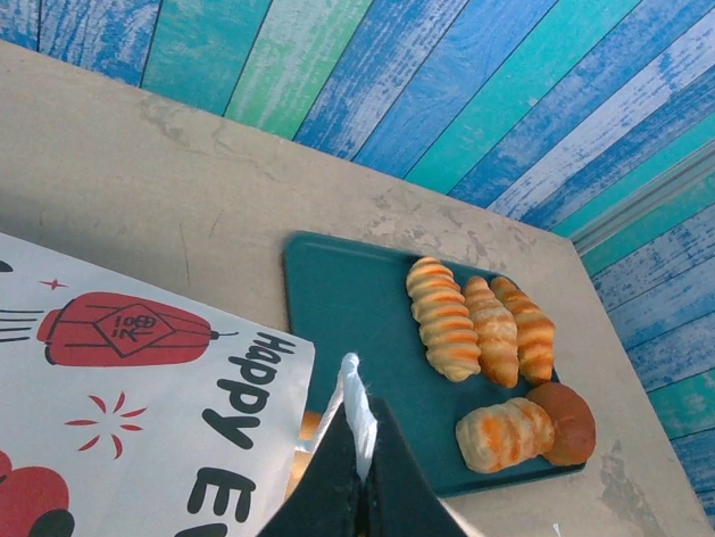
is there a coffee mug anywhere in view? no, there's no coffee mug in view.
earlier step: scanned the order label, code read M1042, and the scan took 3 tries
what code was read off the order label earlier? it was M1042
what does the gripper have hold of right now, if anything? it looks like it's holding a white string or cord.
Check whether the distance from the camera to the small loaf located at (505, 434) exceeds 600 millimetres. No.
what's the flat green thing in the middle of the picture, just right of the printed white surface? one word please tray
